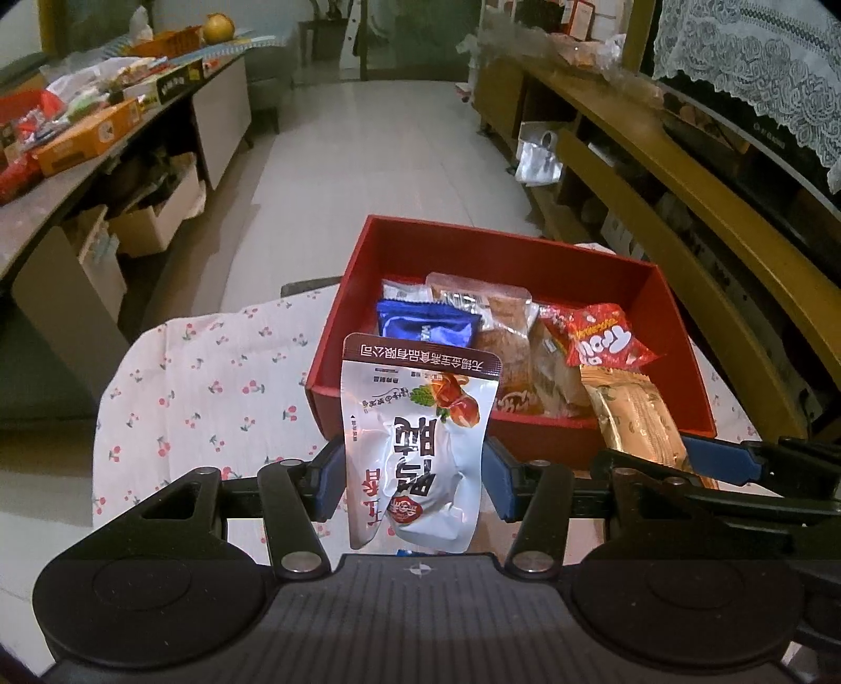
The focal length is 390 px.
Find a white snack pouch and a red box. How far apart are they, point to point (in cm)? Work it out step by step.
White snack pouch: pixel (416, 402), depth ≈ 15.7 cm
Red box: pixel (404, 250), depth ≈ 36.0 cm
Difference in the image plane ≈ 11.8 cm
Depth difference = 36.0 - 15.7 = 20.3 cm
Distance = √(difference in the image plane² + depth difference²) = √(11.8² + 20.3²) = 23.5 cm
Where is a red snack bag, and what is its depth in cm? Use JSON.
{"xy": [600, 333], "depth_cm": 27.9}
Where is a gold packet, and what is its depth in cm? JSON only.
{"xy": [637, 426], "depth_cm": 16.4}
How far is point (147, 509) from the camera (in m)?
0.068
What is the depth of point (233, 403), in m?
0.287
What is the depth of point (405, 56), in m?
2.064
